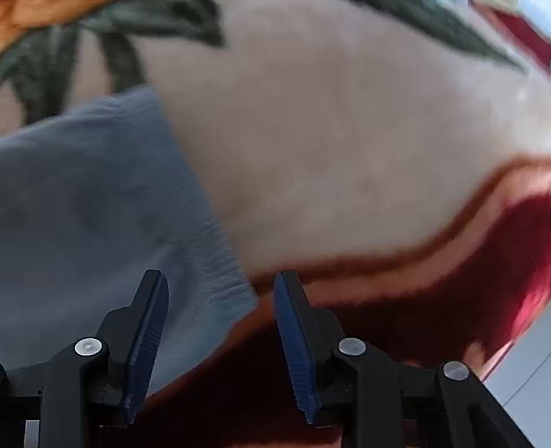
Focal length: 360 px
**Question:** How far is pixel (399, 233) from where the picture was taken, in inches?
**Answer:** about 8.2 in

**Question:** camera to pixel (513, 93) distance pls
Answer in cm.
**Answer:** about 25.9 cm

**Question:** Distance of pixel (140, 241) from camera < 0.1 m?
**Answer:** no

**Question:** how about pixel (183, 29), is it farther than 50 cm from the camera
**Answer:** no

